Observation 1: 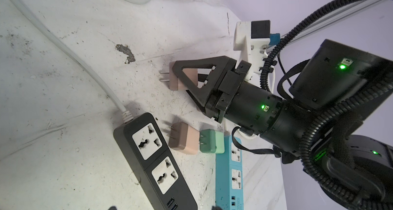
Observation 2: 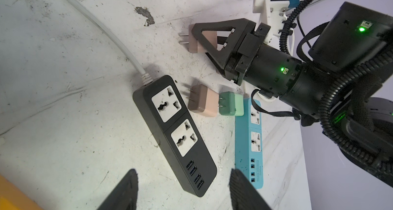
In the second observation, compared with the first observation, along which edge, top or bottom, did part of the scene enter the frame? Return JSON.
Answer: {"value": "bottom"}
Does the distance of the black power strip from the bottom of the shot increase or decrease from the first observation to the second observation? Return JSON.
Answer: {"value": "increase"}
